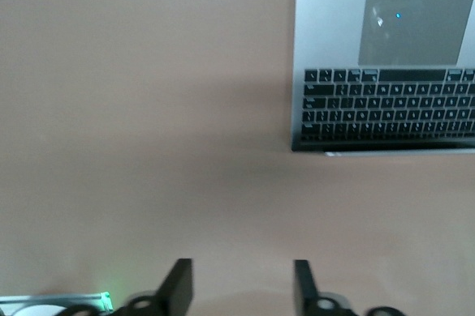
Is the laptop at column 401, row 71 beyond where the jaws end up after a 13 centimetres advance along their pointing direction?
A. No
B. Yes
B.
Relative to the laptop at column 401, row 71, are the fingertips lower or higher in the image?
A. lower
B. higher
A.
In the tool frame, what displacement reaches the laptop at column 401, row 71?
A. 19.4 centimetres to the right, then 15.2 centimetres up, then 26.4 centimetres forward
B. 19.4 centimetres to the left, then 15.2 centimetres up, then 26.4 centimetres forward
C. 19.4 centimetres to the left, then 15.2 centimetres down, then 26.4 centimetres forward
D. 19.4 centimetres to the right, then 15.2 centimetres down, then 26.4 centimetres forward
A.
